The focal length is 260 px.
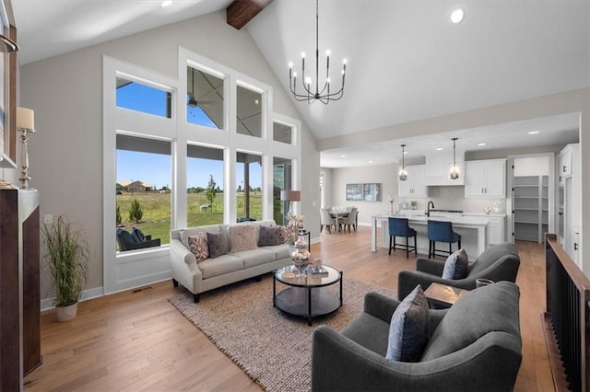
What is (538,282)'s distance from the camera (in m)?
3.99

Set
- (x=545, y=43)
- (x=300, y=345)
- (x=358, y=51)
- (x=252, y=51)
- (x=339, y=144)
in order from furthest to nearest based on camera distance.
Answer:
(x=339, y=144), (x=252, y=51), (x=358, y=51), (x=545, y=43), (x=300, y=345)

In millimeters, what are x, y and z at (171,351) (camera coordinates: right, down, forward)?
(-1105, 1403, 2309)

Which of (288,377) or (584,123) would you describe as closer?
(288,377)

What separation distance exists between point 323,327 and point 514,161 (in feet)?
29.2

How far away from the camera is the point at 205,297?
11.2 ft

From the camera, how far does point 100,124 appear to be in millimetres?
3520

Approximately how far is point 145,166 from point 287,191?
99.6 inches

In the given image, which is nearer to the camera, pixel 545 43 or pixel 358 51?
pixel 545 43

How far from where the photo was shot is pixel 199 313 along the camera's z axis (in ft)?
9.77

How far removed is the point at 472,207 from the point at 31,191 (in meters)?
9.17

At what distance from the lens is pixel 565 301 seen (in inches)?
76.4

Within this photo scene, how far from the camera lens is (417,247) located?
5.95m

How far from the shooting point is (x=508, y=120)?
4.33m

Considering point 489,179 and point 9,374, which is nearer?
point 9,374

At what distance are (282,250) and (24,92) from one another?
3.87 meters

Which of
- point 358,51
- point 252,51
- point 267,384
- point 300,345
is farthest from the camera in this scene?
point 252,51

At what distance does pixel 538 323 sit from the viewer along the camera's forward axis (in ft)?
9.09

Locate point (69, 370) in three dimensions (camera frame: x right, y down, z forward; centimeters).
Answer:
(-182, 141, 208)

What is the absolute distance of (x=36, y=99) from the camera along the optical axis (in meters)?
3.05

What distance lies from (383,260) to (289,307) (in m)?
2.95

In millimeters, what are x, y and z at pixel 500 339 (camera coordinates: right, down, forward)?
(762, 532, 955)

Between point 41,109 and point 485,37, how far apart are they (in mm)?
5869
